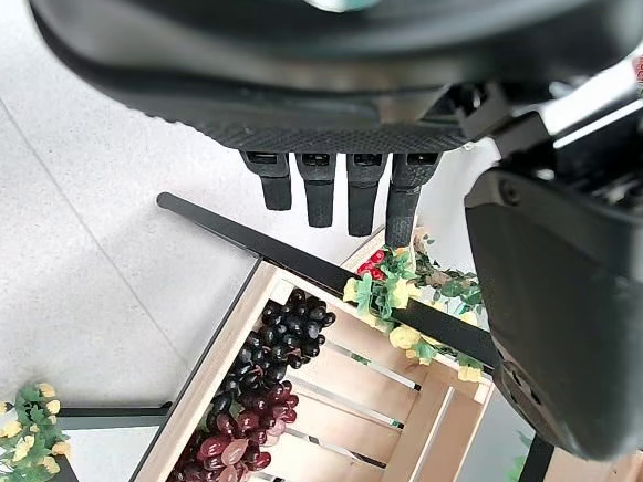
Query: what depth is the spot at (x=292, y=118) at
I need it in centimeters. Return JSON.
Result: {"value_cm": 6.4}
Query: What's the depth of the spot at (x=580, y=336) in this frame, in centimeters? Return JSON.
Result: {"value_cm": 5.4}
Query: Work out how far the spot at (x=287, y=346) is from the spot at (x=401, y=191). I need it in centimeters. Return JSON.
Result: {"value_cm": 32.0}
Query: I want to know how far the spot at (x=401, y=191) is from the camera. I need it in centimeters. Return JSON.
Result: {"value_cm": 14.9}
